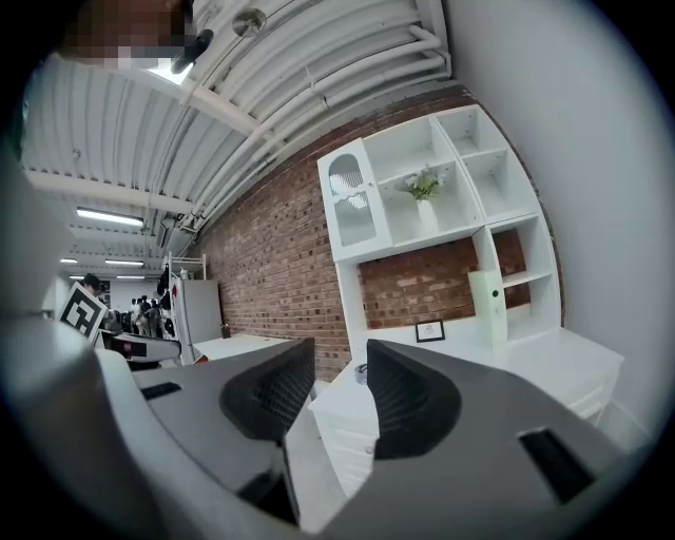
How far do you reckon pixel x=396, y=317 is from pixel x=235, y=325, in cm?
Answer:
207.1 centimetres.
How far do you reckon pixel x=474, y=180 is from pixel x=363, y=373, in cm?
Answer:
113.9 centimetres.
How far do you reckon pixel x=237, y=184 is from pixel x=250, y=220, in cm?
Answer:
54.5 centimetres.
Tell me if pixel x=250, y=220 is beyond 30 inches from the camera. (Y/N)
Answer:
Y.
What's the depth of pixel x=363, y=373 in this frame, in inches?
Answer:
20.9 inches.
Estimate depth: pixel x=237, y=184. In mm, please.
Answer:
1721 millimetres.
